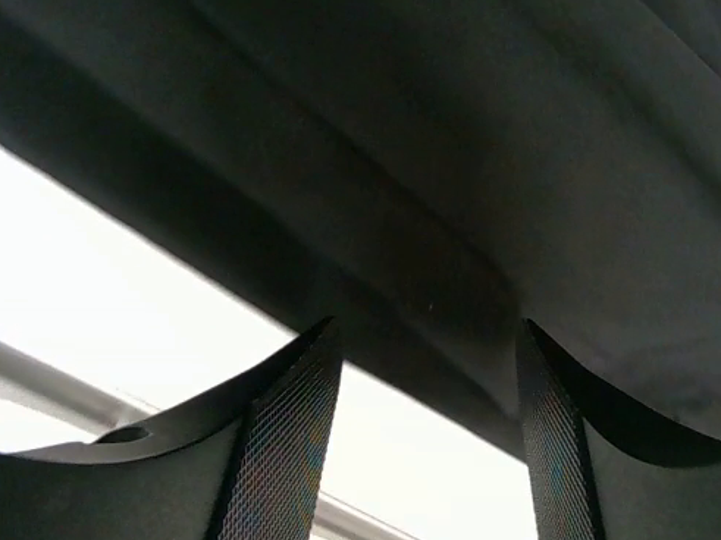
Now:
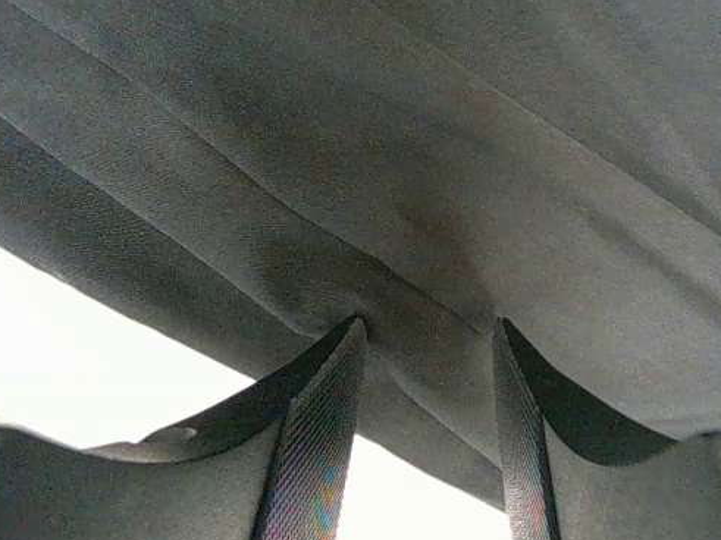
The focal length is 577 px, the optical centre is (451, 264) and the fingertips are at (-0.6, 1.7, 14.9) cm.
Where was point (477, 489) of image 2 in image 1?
[491, 434]
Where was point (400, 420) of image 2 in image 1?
[400, 353]
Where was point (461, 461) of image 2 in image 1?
[469, 400]
